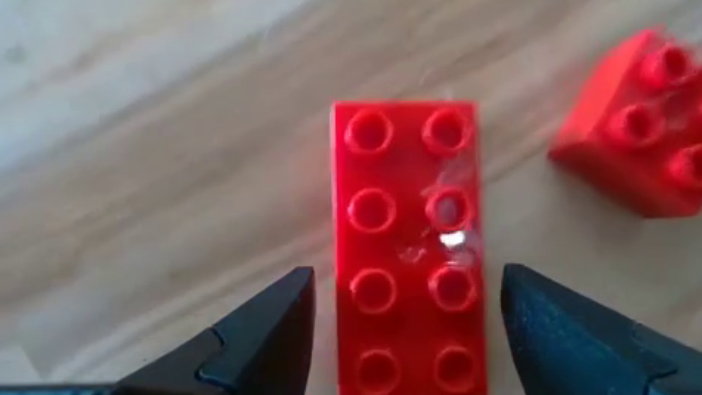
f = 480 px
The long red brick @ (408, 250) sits 0.103 m from the camera.
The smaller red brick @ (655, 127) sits 0.104 m from the camera.
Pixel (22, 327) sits 0.119 m from the camera.
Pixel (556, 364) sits 0.079 m from the camera.
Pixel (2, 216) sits 0.121 m from the camera.
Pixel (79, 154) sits 0.122 m from the camera.
